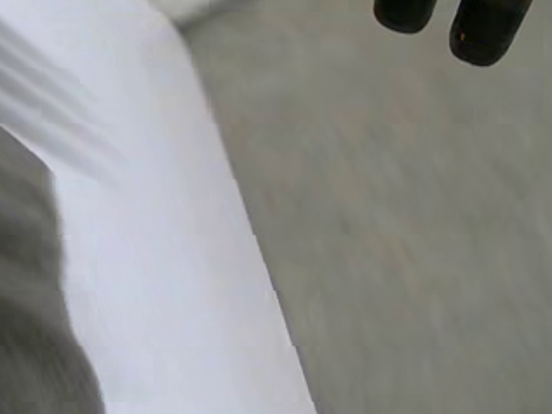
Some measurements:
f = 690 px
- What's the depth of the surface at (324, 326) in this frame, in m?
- 0.709 m
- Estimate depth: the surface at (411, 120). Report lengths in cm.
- 74.7 cm
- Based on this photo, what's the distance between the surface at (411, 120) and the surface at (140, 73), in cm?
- 29.1 cm
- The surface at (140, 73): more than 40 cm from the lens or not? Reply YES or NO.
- YES
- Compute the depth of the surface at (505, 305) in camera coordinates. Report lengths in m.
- 0.654 m
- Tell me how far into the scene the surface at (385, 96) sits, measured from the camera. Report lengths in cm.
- 76.8 cm
